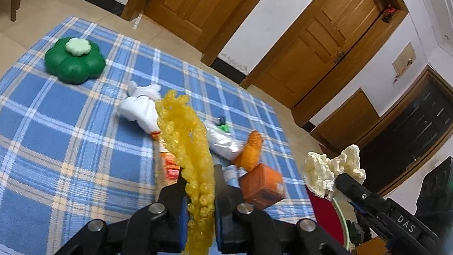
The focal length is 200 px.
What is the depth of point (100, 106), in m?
0.239
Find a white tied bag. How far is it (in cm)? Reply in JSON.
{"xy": [141, 111], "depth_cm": 22.5}
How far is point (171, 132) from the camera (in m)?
0.095
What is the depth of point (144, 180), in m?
0.211
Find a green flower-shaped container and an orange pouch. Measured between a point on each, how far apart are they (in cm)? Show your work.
Green flower-shaped container: pixel (75, 60), depth ~ 22.5 cm
Orange pouch: pixel (251, 150), depth ~ 26.3 cm
Gap across the image ~ 26.6 cm
Depth gap = 26.3 - 22.5 = 3.8 cm
Total distance = sqrt(gap across the image**2 + depth gap**2) = sqrt(26.6**2 + 3.8**2) = 26.9 cm
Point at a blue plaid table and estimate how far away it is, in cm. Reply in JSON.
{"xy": [42, 137], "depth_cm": 16.5}
